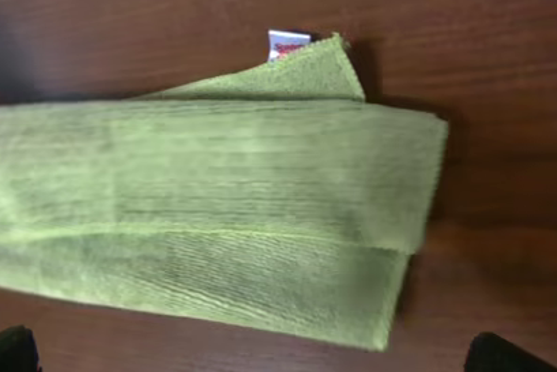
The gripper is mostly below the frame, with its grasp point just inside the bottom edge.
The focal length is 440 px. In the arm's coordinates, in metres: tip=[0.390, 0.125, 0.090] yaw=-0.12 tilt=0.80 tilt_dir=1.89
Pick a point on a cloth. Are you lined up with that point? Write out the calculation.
Cloth: at (229, 211)
Going straight down, the gripper lands at: (346, 349)
Offset right in the picture: about -0.045 m
Offset up in the picture: about 0.059 m
Picture right, in the arm's axes = (cos(yaw), sin(yaw)) = (cos(-0.12), sin(-0.12)) = (0.993, -0.120)
Picture up, in the arm's axes = (-sin(yaw), cos(yaw)) = (0.120, 0.993)
Move = offset right * picture right + offset up * picture up = -0.045 * (0.993, -0.120) + 0.059 * (0.120, 0.993) = (-0.038, 0.064) m
New position = tip + move = (0.390, 0.125) + (-0.038, 0.064) = (0.352, 0.189) m
Distance to move = sqrt((-0.038)^2 + 0.064^2) = 0.074 m
Lined up (within 0.02 m)? 0.074 >= 0.02, so no
